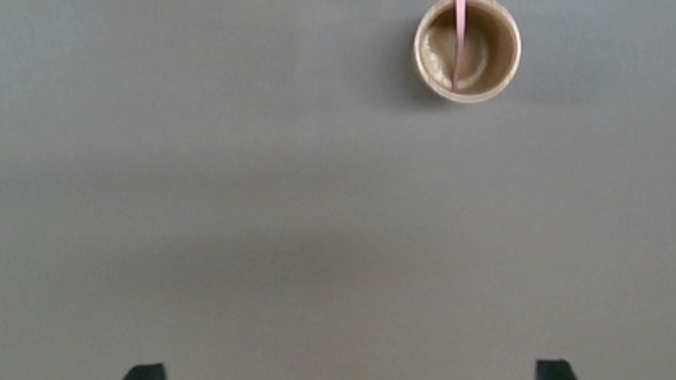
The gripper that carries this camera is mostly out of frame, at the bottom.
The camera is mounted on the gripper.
Operator: For alignment with the cup at (x=494, y=43), what lateral step should the arm take?
Robot: About 10.1 centimetres to the right.
Operator: how much further does the gripper need to advance to be level with the cup at (x=494, y=43)
Robot: Roughly 41.8 centimetres ahead of the tips.
